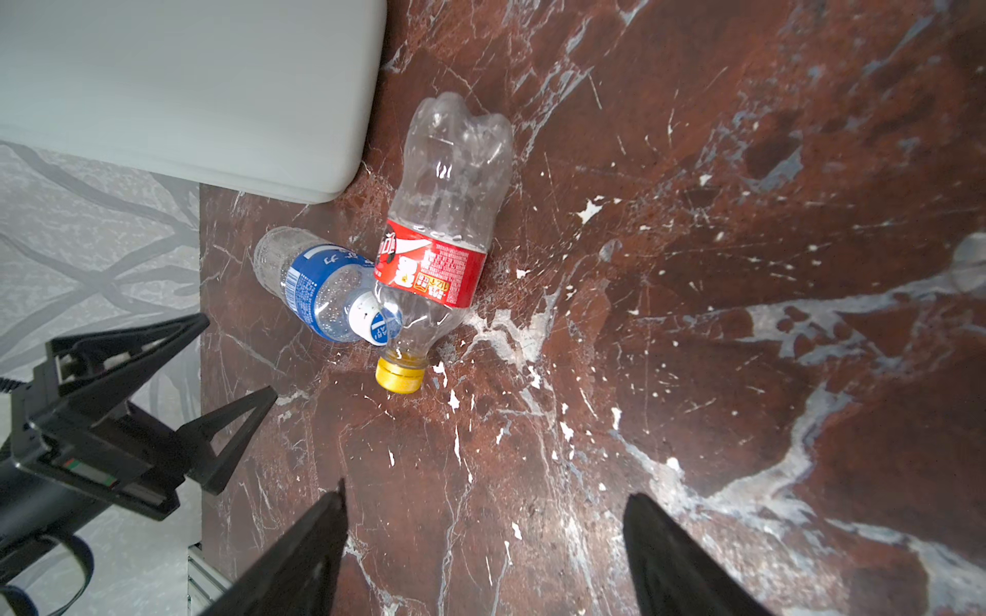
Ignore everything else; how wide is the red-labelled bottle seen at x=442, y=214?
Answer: The red-labelled bottle seen at x=442, y=214: about 2.2 in.
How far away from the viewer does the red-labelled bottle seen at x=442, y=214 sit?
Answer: Roughly 7.1 in from the viewpoint.
